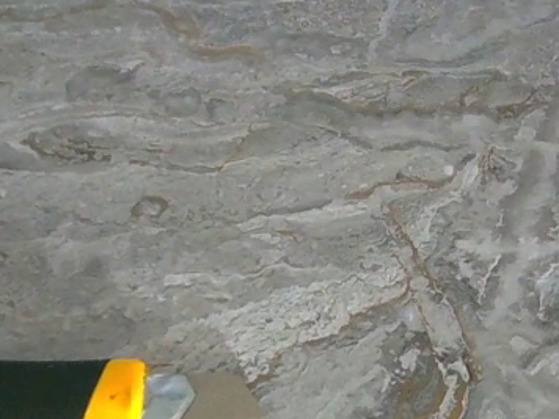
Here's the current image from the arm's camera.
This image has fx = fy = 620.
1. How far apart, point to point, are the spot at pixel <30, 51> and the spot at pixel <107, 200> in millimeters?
102 mm
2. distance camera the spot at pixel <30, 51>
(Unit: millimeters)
315 mm
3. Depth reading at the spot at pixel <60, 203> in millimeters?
263 mm
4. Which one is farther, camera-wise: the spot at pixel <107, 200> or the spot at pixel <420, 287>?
The spot at pixel <107, 200>
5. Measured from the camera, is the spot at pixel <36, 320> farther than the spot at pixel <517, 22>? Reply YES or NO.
NO
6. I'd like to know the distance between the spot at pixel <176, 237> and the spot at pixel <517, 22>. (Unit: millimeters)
198 mm
